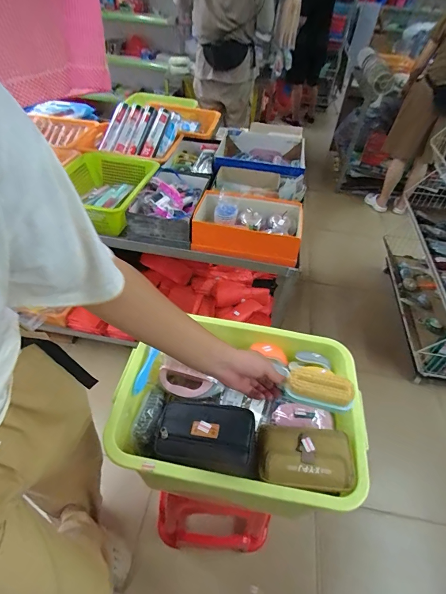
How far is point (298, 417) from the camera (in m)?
0.70
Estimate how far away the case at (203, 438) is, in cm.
61.4
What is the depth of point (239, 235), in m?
0.99
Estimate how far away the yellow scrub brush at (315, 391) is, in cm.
59.4
